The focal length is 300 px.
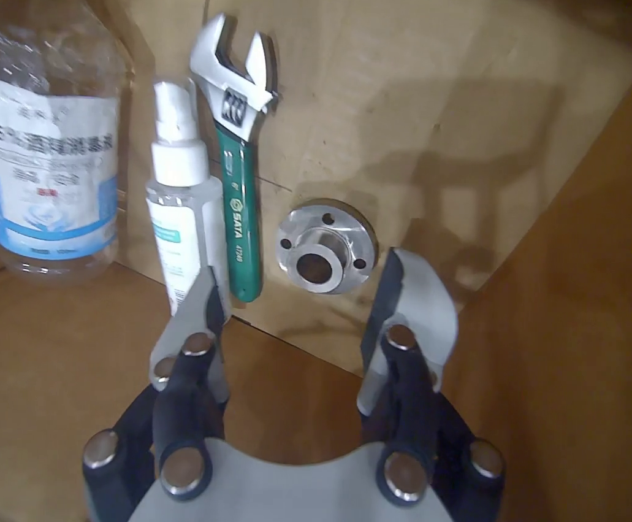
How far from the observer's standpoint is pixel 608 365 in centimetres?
6.8

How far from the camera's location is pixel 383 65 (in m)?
0.11

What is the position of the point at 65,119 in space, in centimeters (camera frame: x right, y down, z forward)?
(-10.9, -6.2, 11.7)

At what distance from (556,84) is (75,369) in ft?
0.84

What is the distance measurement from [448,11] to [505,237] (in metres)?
0.09

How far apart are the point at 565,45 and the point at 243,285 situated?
17.7cm

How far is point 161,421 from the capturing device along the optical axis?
0.07 m

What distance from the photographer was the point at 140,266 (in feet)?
0.68

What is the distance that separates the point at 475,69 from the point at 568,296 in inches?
3.29

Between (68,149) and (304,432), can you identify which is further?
(304,432)

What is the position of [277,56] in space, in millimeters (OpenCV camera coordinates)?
(-16, -84, 119)

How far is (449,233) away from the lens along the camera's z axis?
135 millimetres

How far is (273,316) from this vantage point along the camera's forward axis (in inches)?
7.63

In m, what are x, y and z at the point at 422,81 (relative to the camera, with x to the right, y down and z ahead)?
(0.039, -0.067, 0.110)

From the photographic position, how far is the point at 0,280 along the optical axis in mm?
173

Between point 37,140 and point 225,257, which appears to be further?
point 225,257

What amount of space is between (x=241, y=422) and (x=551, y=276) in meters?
0.16

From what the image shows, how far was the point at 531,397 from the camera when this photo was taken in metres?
0.09

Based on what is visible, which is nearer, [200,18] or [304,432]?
[200,18]

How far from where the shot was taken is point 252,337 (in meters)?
0.20

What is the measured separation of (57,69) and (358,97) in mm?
122

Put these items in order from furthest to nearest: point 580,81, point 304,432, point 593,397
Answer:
point 304,432, point 580,81, point 593,397

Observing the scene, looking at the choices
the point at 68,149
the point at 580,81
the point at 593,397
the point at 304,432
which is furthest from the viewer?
the point at 304,432
